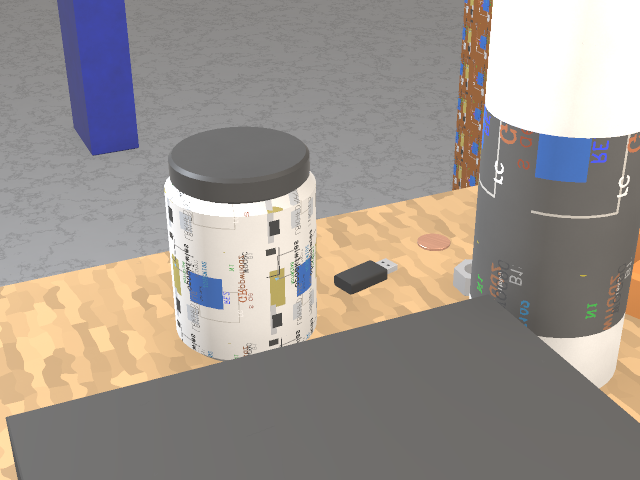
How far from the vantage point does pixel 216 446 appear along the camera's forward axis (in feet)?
1.36

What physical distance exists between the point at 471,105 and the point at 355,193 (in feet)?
2.08

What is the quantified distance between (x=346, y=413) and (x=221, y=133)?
0.20 metres

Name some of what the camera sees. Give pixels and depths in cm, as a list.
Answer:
- jar (242, 241): 52.0 cm
- coin (433, 242): 69.3 cm

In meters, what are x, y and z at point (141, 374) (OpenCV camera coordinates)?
(-0.103, 0.078, 0.555)

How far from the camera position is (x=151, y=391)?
0.45 m

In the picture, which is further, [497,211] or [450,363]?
[497,211]

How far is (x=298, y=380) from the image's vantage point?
0.46 meters

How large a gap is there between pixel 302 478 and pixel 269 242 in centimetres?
16.2

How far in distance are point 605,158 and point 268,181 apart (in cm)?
17.3

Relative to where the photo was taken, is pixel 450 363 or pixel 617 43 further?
pixel 450 363

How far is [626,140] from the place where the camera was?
0.47 meters

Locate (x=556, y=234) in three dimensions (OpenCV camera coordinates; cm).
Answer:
(12.0, -0.3, 48.7)

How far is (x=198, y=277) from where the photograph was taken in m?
0.54

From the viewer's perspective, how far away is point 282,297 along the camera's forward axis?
0.55 m

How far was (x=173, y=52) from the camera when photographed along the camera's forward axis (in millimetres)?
3853

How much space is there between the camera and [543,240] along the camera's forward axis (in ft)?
1.61
